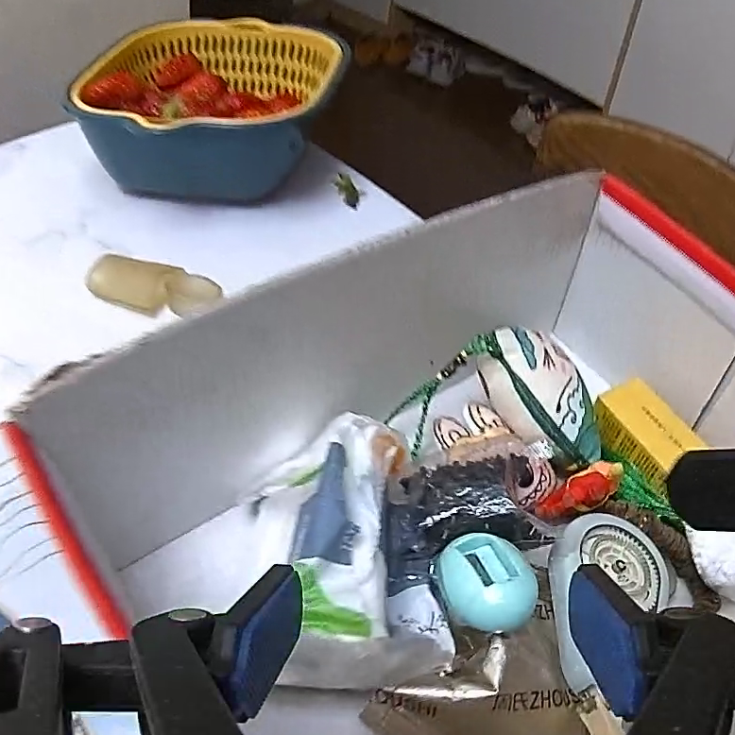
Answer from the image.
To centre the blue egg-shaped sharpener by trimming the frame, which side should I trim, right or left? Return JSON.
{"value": "left"}
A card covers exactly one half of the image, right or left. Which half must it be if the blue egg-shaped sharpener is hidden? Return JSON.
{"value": "right"}
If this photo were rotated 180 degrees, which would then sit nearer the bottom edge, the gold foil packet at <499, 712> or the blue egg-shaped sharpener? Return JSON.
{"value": "the blue egg-shaped sharpener"}
